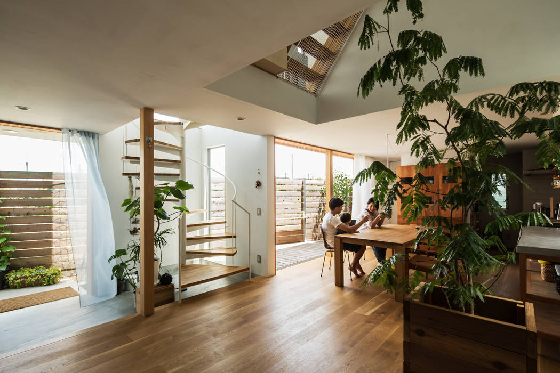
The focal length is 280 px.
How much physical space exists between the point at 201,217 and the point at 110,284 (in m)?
2.16

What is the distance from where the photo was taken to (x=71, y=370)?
6.91 feet

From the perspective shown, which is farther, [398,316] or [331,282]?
[331,282]

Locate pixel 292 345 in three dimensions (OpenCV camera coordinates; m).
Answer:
(0.10, 1.38, 2.39)

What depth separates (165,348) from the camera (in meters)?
2.39

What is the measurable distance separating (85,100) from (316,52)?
8.83 feet

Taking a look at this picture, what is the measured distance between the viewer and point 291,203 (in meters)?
7.04

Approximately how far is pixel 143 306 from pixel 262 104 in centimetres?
258

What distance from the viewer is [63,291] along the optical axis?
3943 mm

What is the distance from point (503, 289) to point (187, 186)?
4.41m

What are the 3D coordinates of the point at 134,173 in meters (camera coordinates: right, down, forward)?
(-2.05, -0.18, 3.90)

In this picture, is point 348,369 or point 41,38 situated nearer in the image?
point 41,38

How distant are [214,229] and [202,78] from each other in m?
3.78

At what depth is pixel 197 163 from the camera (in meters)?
5.77

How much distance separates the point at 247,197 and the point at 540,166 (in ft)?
12.7

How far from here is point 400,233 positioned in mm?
4098

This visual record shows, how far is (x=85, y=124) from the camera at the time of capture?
365 cm

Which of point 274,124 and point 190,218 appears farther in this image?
point 190,218

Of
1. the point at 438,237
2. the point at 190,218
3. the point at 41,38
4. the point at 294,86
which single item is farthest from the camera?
the point at 190,218

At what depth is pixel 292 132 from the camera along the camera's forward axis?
438 centimetres

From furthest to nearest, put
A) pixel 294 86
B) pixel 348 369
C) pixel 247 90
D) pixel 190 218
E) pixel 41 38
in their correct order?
pixel 190 218, pixel 294 86, pixel 247 90, pixel 348 369, pixel 41 38

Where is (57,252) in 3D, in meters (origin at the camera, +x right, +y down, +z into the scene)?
(-3.60, 1.08, 4.48)

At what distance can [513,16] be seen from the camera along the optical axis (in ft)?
8.26
